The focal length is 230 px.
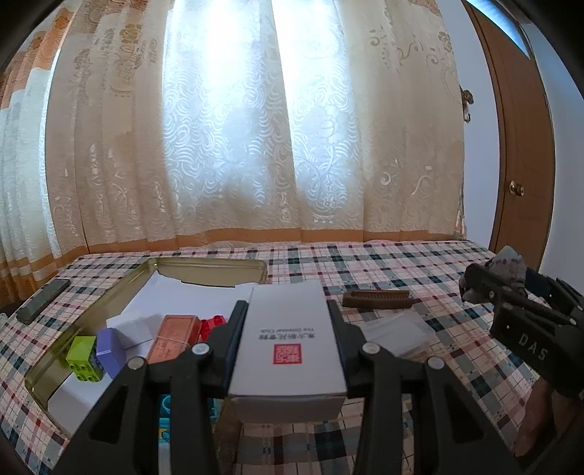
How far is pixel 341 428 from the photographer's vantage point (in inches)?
5.08

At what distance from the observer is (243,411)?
0.067m

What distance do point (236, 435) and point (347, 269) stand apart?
0.320 meters

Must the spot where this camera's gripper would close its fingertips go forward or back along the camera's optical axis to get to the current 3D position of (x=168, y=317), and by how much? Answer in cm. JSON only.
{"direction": "forward", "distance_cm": 7.2}

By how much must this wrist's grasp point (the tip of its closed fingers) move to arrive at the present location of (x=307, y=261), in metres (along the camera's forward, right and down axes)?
(0.284, 0.042, -0.013)

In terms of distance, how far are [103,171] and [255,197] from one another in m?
0.389

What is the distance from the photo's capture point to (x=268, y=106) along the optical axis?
0.360 m

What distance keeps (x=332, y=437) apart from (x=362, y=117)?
516mm

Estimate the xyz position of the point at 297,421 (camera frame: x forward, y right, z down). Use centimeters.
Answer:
(7.0, 0.5, 6.9)

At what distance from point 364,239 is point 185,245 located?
418mm

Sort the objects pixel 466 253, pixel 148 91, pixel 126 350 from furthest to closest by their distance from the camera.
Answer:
1. pixel 466 253
2. pixel 148 91
3. pixel 126 350

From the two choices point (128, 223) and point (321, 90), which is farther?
point (128, 223)

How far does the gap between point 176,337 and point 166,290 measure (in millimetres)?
141

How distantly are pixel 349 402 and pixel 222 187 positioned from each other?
0.448m

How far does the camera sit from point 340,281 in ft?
1.139

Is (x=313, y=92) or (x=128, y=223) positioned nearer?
(x=313, y=92)

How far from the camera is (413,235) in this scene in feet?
1.659

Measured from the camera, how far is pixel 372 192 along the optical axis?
18.22 inches

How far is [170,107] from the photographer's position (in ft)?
1.095

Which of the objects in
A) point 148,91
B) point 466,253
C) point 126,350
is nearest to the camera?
point 126,350

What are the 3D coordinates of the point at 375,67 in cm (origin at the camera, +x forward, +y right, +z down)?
(33.6, 19.7, -39.9)

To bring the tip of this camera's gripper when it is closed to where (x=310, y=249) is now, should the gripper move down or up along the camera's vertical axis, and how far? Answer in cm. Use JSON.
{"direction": "up", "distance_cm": 3.7}

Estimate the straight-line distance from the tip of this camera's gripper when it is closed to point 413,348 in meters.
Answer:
0.154

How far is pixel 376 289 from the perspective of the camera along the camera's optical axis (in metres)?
0.318

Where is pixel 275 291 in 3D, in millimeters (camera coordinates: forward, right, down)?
(124, -6, 23)

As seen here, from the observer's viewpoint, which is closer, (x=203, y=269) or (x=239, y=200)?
(x=203, y=269)

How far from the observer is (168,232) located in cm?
46.0
